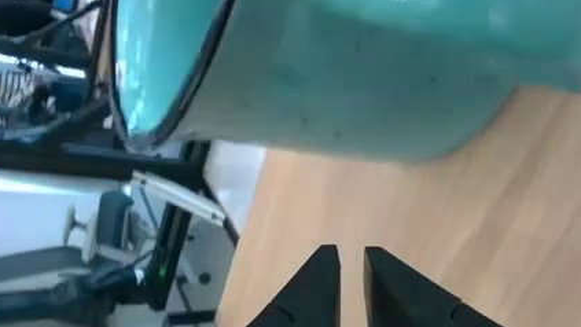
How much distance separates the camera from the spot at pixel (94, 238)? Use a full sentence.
The depth of the spot at pixel (94, 238) is 267.1 cm.

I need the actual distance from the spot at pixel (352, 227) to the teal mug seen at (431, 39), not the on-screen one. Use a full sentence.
From the spot at pixel (352, 227) to the teal mug seen at (431, 39) it is 10.7 cm.

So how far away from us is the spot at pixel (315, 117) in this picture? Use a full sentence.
In camera coordinates, the spot at pixel (315, 117) has a depth of 10.7 cm.

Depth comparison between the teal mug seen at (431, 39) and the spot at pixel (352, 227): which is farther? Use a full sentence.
Of the teal mug seen at (431, 39) and the spot at pixel (352, 227), the camera is farther from the spot at pixel (352, 227).

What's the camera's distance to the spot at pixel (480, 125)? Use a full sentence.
Looking through the camera, the spot at pixel (480, 125) is about 13.6 cm away.

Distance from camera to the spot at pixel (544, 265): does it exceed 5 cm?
Yes.

